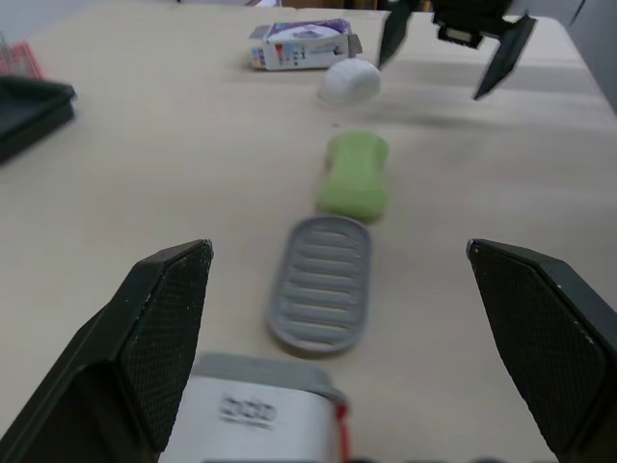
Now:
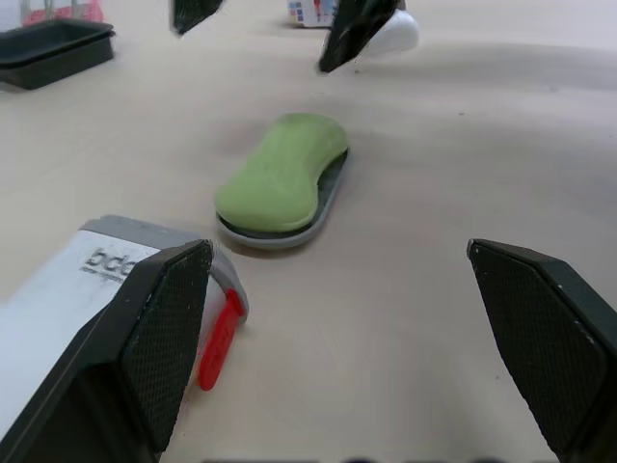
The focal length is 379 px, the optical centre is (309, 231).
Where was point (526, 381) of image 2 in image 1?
on the gripper
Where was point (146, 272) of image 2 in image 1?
on the gripper
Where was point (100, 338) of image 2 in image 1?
on the gripper
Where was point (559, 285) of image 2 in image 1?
on the gripper
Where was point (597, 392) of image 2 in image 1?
on the gripper
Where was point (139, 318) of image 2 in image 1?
on the gripper
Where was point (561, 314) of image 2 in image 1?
on the gripper
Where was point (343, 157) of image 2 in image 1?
moved
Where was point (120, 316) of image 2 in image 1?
on the gripper
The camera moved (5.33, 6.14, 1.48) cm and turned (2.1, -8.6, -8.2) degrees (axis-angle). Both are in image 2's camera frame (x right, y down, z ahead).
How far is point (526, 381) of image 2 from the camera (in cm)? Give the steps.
Match in image 1: it moves with the camera, so can't triangulate
Depth by eye ≈ 7.6 cm
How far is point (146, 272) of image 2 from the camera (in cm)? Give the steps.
Match in image 1: it moves with the camera, so can't triangulate
Depth by eye ≈ 7.3 cm
